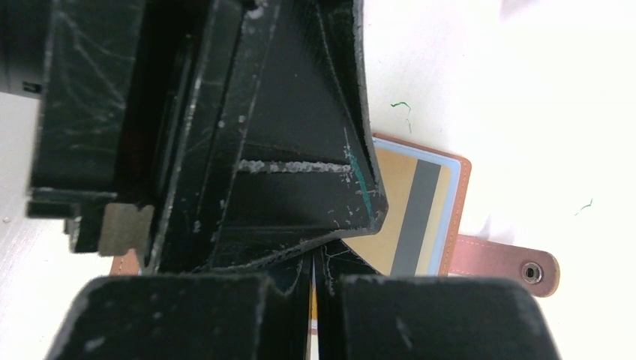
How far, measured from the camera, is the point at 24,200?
130 mm

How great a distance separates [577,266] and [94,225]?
24.6cm

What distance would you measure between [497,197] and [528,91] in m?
0.06

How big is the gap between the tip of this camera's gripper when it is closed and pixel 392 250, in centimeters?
4.8

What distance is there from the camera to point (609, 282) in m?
0.20

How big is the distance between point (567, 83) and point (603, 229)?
0.09 meters

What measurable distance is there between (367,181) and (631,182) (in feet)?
0.67

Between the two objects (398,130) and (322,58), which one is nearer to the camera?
(322,58)

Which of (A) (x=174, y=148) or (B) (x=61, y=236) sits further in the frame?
(B) (x=61, y=236)

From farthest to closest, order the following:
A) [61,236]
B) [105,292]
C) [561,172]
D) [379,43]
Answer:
[561,172]
[379,43]
[61,236]
[105,292]

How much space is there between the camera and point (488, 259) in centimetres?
17.1

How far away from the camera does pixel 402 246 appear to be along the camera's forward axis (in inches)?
6.60

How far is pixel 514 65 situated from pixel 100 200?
0.666 ft

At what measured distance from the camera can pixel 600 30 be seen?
18.9 centimetres

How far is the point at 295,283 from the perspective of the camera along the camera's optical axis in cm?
7.0

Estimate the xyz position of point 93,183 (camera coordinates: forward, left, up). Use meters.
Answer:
(0.049, 0.034, 0.000)

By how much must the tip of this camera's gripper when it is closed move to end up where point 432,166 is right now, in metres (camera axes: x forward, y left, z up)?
(0.020, -0.062, 0.025)

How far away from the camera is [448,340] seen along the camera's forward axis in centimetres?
3.0

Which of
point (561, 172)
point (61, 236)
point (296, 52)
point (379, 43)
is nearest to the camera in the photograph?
point (296, 52)

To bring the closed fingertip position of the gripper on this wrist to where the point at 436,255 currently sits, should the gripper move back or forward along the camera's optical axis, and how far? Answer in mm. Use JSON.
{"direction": "forward", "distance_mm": 23}

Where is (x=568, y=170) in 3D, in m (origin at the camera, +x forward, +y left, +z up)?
(0.190, -0.149, 0.006)

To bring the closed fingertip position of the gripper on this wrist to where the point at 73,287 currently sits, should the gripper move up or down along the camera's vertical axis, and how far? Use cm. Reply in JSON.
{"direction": "down", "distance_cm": 2.8}

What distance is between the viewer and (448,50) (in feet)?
0.55

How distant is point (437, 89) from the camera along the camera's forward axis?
168 mm

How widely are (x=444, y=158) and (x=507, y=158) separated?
4.0cm

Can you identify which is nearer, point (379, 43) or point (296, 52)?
point (296, 52)

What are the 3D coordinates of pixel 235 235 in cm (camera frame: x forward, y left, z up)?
(7.4, 1.8, -1.2)
